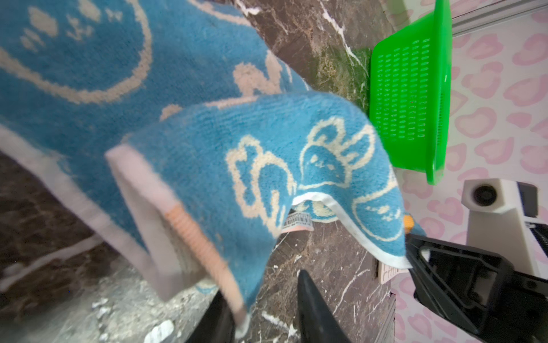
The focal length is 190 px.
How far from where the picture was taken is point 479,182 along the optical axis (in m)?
0.20

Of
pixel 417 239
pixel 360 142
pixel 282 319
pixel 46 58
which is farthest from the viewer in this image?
pixel 282 319

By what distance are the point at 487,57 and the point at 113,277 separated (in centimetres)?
78.0

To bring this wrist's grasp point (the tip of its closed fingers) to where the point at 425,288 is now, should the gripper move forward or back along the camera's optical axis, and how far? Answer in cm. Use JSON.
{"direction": "forward", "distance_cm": 8.2}

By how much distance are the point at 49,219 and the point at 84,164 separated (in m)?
0.03

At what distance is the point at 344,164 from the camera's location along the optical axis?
111mm

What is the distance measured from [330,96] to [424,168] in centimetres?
28.4

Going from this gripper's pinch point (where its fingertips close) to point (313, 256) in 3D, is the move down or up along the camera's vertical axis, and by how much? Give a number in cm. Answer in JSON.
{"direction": "down", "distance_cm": 4.8}

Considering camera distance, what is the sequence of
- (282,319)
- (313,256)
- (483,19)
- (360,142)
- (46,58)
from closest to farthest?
(46,58), (360,142), (282,319), (313,256), (483,19)

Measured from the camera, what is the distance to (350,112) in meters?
0.10

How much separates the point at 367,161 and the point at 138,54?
4.84 inches

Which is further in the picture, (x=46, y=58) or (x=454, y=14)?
(x=454, y=14)

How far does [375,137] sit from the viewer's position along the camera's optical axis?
4.09 inches

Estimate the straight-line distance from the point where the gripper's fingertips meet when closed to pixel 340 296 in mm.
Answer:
274

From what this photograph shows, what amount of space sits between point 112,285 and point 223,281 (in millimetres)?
68

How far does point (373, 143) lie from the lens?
0.10 meters

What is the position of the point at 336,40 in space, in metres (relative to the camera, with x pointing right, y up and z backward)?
(0.093, 0.161, -0.253)

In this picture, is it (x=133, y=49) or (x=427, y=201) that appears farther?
(x=427, y=201)

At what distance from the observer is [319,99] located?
0.275 ft

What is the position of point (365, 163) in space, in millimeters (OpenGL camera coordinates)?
(56, 4, -109)

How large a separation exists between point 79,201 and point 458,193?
0.74 metres

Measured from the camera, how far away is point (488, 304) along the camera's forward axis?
6.11 inches

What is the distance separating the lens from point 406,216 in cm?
17.9

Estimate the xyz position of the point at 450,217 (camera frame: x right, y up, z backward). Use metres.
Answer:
(0.509, -0.122, -0.529)

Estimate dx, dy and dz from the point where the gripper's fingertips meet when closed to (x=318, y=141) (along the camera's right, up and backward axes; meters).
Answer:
(0.029, 0.065, -0.009)

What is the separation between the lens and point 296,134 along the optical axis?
0.09 metres
